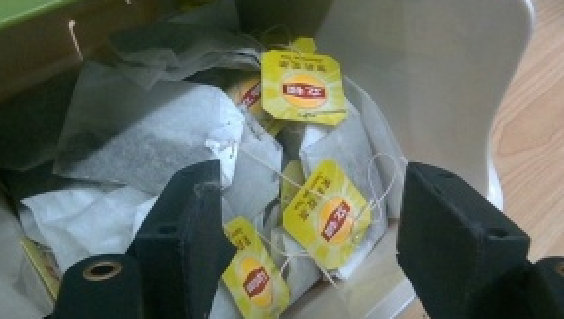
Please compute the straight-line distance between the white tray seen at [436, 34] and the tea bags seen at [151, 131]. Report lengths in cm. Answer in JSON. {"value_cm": 9.3}
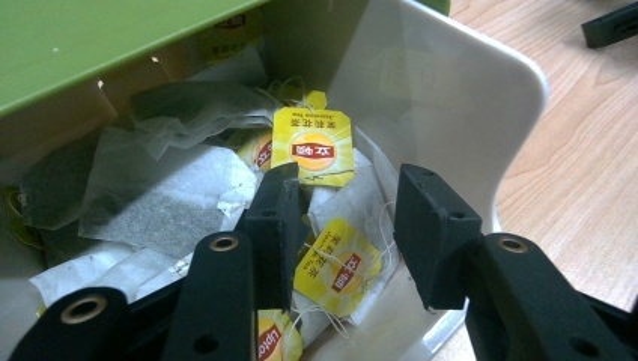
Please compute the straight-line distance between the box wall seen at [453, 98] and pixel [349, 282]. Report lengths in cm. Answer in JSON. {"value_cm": 6.9}
